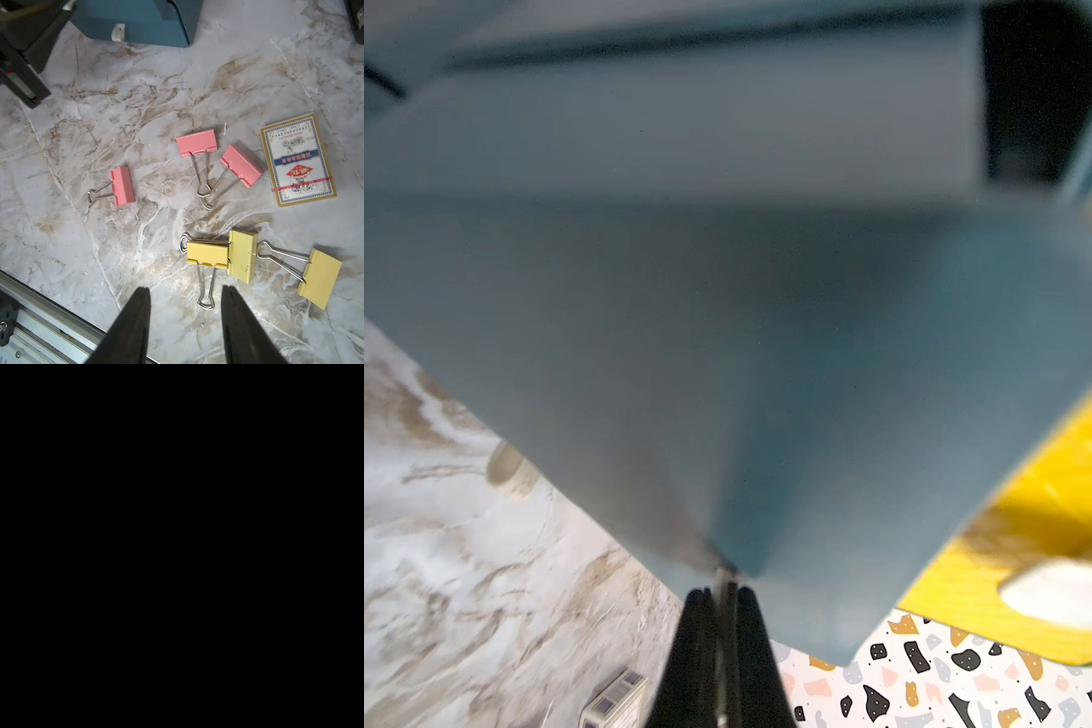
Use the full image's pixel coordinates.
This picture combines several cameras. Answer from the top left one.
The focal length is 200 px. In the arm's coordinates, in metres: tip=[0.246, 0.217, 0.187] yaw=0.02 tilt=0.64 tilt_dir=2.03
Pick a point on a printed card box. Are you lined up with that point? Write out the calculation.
Printed card box: at (298, 161)
Going straight down, the gripper lands at: (229, 239)
Offset right in the picture ≈ 0.079 m
Offset up in the picture ≈ 0.085 m
Picture right, in the arm's axes = (cos(yaw), sin(yaw)) = (cos(0.02), sin(0.02)) = (1.000, 0.020)
Picture up, in the arm's axes = (-sin(yaw), cos(yaw)) = (-0.020, 1.000)
Move = offset right × picture right + offset up × picture up = 0.079 × (1.000, 0.020) + 0.085 × (-0.020, 1.000) = (0.077, 0.087) m
Goal = tip + move = (0.246, 0.217) + (0.077, 0.087) = (0.323, 0.304) m
Distance to move = √(0.077² + 0.087²) = 0.116 m
Lined up (within 0.02 m)? 0.116 ≥ 0.02, so no
